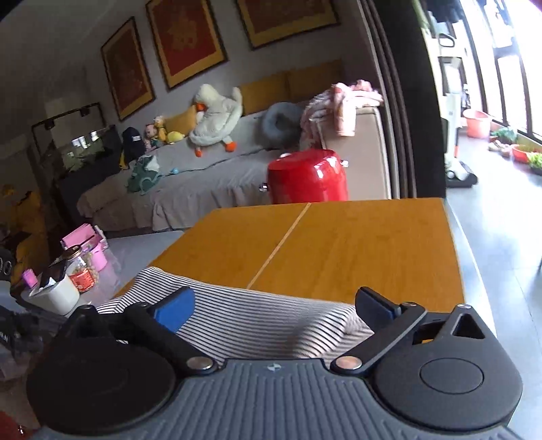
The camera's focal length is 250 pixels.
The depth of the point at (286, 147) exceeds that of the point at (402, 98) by 60.5 cm.
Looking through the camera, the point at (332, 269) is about 32.3 cm away.
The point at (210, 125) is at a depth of 175.0 cm.
